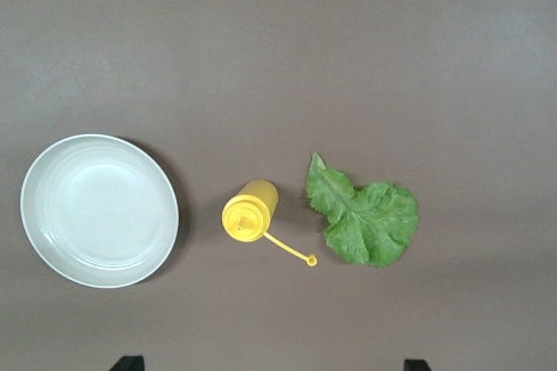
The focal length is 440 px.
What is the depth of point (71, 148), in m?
0.542
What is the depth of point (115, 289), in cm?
59.5
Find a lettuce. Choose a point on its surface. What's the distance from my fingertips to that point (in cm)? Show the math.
Where the fingertips would meet: pixel (277, 369), depth ≈ 16.4 cm
Lettuce: pixel (366, 219), depth ≈ 55.9 cm
Ahead = object depth − fingertip depth = 55.9 − 16.4 = 39.5 cm
Right of the fingertips ≈ 8.6 cm
Down from the fingertips ≈ -4.7 cm
Straight-line distance = √(ahead² + right² + down²) = √(39.5² + 8.6² + (-4.7)²) = 40.7 cm
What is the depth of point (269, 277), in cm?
59.1
